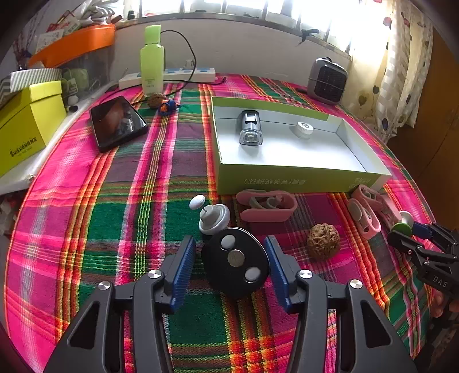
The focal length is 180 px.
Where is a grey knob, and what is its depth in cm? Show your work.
Location: (213, 221)
Endpoints: (199, 219), (229, 219)
Span in the image = 229 - 199 = 30 px
True span ≈ 2.1 cm
Depth = focal length * true span / span in the image = 180 * 2.1 / 30 = 12.6 cm
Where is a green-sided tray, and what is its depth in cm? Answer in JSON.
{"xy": [301, 179], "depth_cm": 14.9}
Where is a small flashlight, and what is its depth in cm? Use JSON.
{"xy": [250, 129], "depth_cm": 19.1}
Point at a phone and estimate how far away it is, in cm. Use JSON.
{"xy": [117, 123], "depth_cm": 20.1}
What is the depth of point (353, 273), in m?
0.119
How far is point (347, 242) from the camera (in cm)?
13.9
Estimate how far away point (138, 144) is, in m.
0.189
